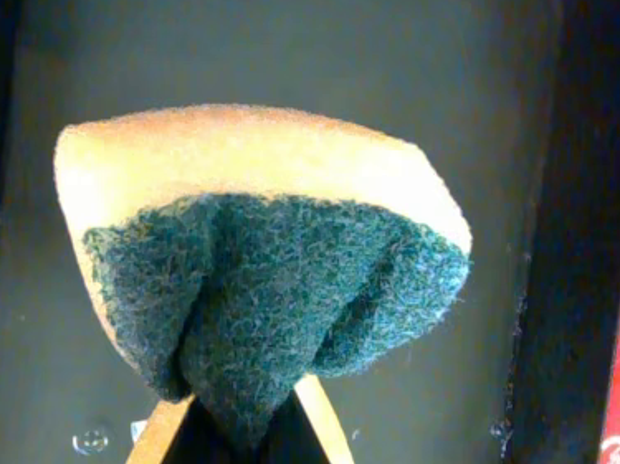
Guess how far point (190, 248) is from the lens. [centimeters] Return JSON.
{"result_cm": 6.4}
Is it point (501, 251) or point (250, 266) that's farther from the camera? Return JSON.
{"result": "point (501, 251)"}
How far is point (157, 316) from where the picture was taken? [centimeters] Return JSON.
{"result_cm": 6.8}
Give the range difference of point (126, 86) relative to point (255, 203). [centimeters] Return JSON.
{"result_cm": 10.0}
